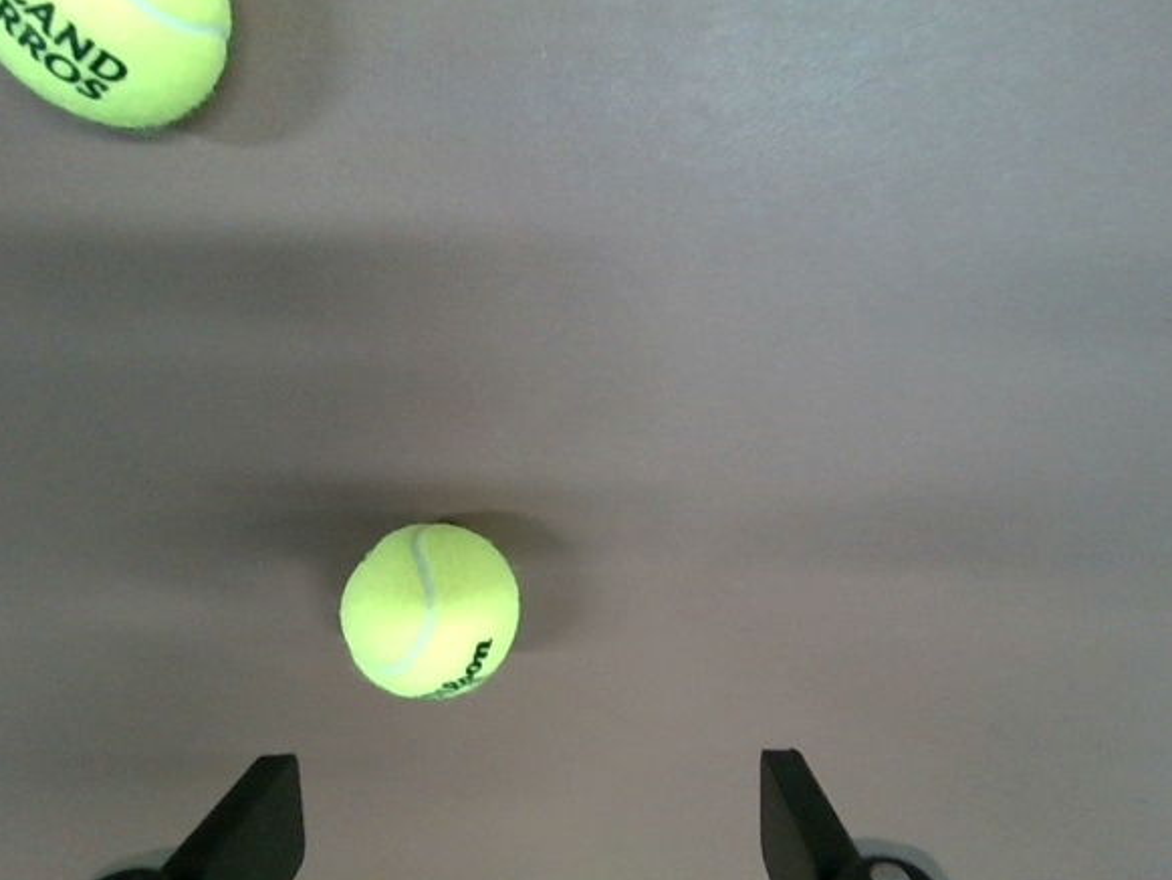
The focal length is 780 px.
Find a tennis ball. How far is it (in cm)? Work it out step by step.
Position in the image: (432, 596)
Endpoints: (341, 610), (519, 610)
Apparent size = 519 - 341 = 178 px
Physical size ≈ 6.5 cm
Depth = focal length · physical size / apparent size = 780 · 6.5 / 178 = 28.5 cm
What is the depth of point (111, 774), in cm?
37.1
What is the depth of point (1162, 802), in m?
0.401
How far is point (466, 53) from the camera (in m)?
0.260
